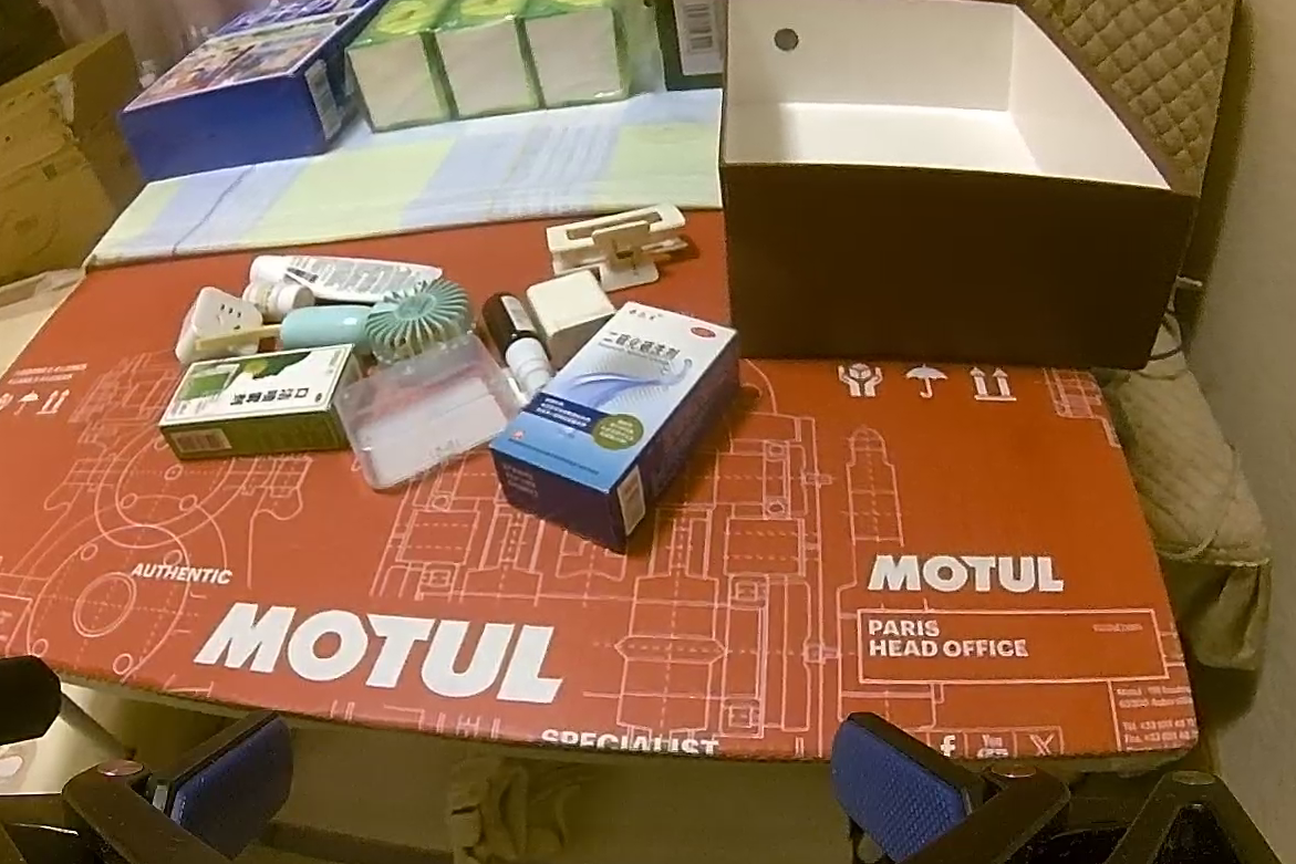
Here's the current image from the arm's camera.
The medicine box at (598, 447) measures 73 millimetres across.
Of the brown box at (936, 187) and the blue box at (266, 87), the one with the larger depth is the blue box.
In this image, the depth of the medicine box at (598, 447) is roughly 351 millimetres.
